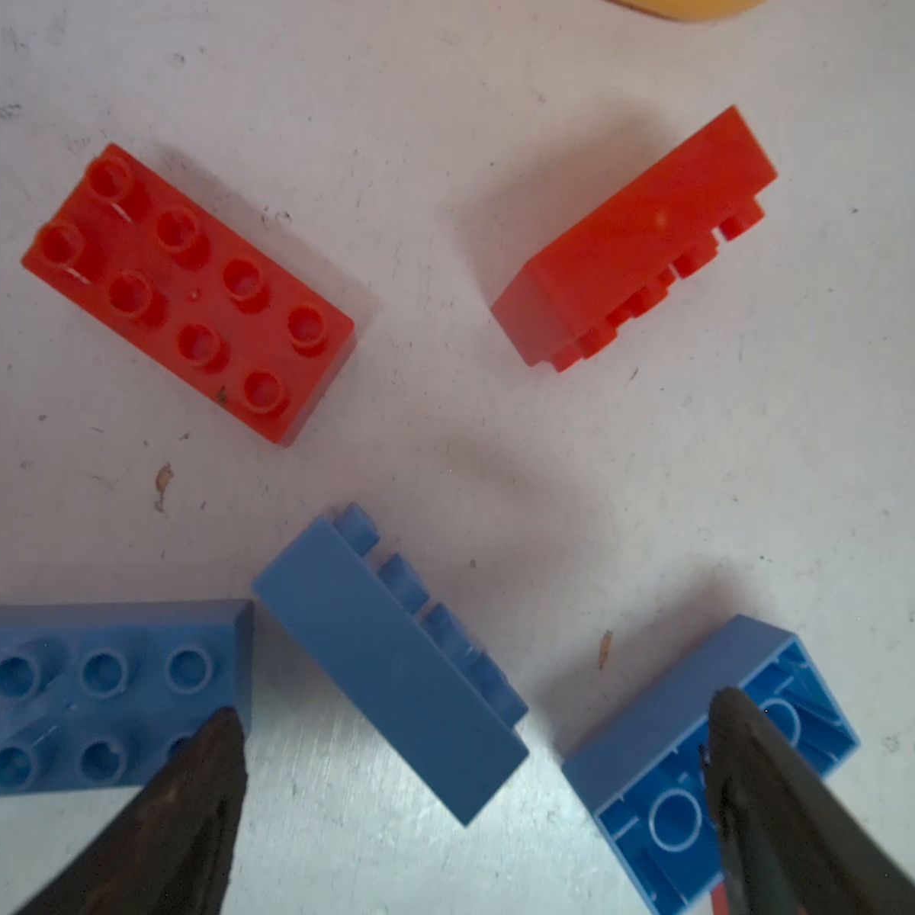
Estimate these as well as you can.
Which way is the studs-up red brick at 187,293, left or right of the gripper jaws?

The answer is left.

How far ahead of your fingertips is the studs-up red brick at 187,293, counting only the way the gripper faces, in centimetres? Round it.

Looks like 5 cm.

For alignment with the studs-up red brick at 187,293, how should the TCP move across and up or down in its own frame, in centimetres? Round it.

Shift 5 cm left and 7 cm up.

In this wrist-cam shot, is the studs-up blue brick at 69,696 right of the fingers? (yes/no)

no

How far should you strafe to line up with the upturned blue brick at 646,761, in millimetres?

About 34 mm right, I think.

